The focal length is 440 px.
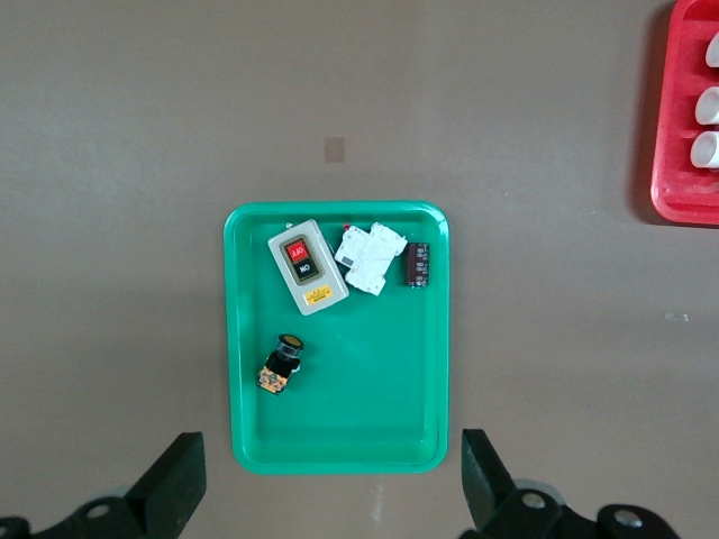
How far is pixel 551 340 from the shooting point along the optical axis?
549mm

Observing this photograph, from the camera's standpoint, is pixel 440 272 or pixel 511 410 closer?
pixel 440 272

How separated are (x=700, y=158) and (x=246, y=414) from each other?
62.5 centimetres

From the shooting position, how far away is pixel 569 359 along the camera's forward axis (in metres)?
0.551

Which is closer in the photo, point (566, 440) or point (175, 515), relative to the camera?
point (175, 515)

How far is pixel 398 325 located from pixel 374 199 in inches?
6.22

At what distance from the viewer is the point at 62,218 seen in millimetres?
534

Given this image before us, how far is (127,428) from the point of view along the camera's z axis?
559 mm

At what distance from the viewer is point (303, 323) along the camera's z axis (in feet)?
1.781

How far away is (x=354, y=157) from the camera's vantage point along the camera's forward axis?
1.729ft

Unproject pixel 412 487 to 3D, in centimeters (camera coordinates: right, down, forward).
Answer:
(6.5, 28.0, 56.7)

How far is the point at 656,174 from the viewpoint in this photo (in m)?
0.514

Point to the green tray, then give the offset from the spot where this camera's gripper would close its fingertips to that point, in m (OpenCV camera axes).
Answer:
[336,445], offset (-0.024, 0.156, 0.391)

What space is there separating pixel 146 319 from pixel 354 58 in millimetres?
410

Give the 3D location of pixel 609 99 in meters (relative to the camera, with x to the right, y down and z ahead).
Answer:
(0.297, -0.211, 0.521)

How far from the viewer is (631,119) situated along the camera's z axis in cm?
52.3

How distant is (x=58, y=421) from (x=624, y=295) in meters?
0.740

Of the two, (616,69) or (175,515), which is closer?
(175,515)
